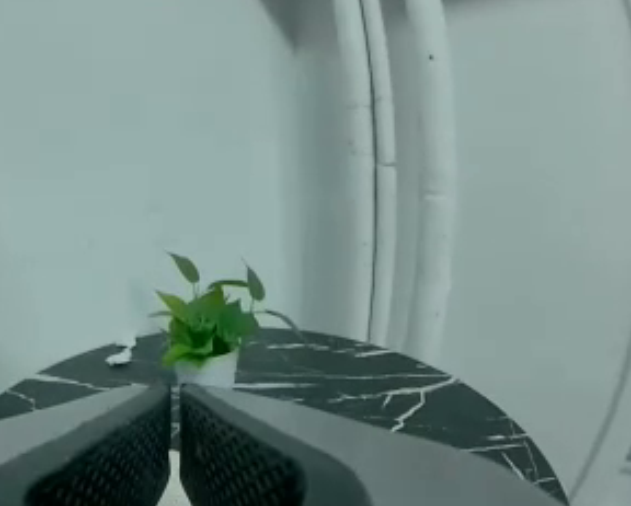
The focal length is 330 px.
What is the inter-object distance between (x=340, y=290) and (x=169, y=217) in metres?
0.51

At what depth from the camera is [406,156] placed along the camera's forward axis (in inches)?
32.81

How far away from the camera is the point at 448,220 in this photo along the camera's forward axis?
2.619 ft

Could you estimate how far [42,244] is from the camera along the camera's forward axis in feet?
1.48

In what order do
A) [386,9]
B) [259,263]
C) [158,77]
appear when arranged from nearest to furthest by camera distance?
[158,77] < [386,9] < [259,263]

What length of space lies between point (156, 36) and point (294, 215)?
0.72m

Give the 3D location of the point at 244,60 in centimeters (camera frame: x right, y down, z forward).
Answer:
(-17.6, -57.4, 89.0)

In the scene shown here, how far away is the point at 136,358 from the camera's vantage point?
0.57 m

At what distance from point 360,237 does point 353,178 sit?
0.15 meters

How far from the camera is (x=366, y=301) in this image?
922 mm

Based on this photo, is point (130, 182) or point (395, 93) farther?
point (395, 93)

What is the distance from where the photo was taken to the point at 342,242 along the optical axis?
93.3 cm

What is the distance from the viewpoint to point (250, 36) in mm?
908

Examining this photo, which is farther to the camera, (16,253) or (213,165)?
(213,165)

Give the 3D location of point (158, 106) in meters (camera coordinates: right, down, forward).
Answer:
(-0.334, -0.339, 0.649)

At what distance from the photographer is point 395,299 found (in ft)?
2.96

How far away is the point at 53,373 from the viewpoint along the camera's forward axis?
0.46 metres

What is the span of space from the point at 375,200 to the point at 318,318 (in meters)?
0.49

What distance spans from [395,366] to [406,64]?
0.69 m

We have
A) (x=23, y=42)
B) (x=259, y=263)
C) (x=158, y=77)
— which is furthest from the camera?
(x=259, y=263)

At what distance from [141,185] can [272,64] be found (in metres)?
0.65

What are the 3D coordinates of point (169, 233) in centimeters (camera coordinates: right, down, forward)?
(-33.0, -4.4, 71.4)
